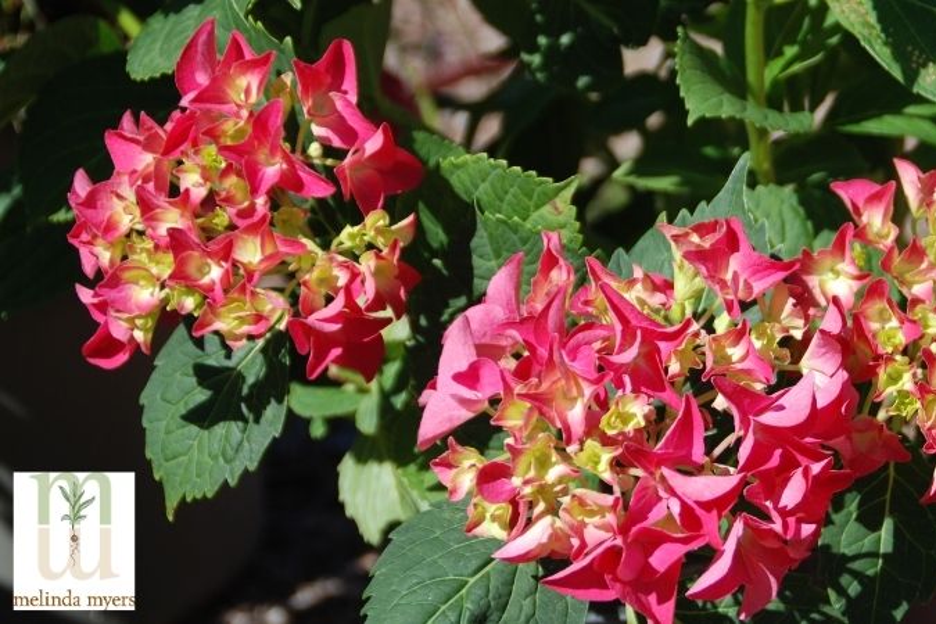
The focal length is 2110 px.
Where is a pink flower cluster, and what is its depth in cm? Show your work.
Pixel: (247, 214)
Edges: (70, 241), (419, 180)
Size in the image = √((419 - 70)² + (241 - 180)²) = 354 px
Real size ≈ 12.4 cm
Depth = focal length · real size / size in the image = 2110 · 12.4 / 354 = 73.9 cm
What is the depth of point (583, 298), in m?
0.711
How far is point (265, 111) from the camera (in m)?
0.726
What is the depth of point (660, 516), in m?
0.667
